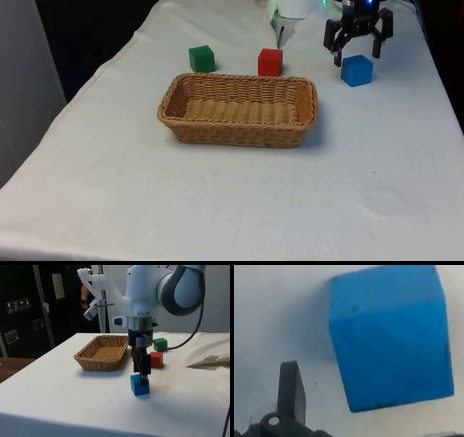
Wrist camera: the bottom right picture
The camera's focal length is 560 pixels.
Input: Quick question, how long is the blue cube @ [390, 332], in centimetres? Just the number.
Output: 6.8
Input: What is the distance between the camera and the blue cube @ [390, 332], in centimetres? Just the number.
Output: 23.6
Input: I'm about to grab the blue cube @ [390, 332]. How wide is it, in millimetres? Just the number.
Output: 48
